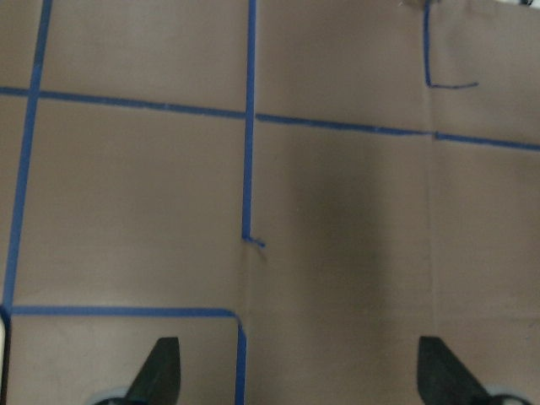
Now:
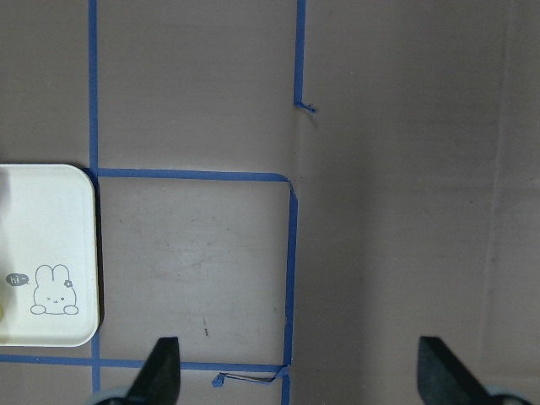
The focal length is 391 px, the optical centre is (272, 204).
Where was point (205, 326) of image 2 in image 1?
out of view
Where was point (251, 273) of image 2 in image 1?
out of view
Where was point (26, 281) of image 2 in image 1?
out of view
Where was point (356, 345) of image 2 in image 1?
out of view
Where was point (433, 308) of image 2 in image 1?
out of view
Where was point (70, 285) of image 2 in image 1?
out of view
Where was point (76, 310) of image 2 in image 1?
out of view
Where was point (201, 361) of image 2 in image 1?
out of view
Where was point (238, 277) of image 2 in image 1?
out of view
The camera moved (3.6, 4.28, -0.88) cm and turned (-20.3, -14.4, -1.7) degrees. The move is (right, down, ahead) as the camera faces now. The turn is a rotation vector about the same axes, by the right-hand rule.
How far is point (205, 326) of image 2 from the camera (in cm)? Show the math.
Same point in image 1: out of view, so can't triangulate
Depth ≈ 48.8 cm
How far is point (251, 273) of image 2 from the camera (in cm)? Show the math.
Same point in image 1: out of view, so can't triangulate
Depth ≈ 48.0 cm
